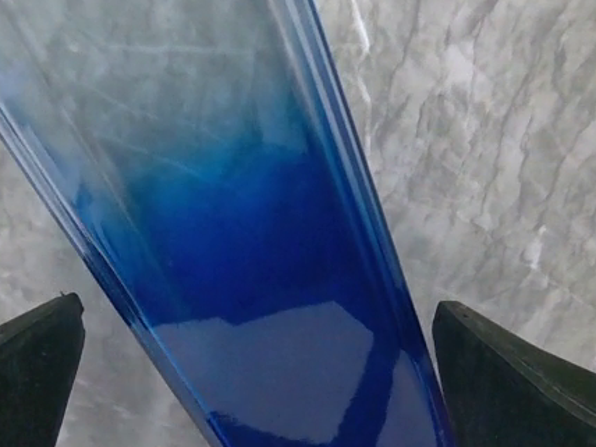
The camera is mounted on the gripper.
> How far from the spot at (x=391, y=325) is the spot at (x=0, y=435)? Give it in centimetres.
12.4
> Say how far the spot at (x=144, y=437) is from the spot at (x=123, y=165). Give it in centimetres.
10.8
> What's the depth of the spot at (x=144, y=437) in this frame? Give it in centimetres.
21.8
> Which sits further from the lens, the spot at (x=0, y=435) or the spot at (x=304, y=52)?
spot at (x=304, y=52)
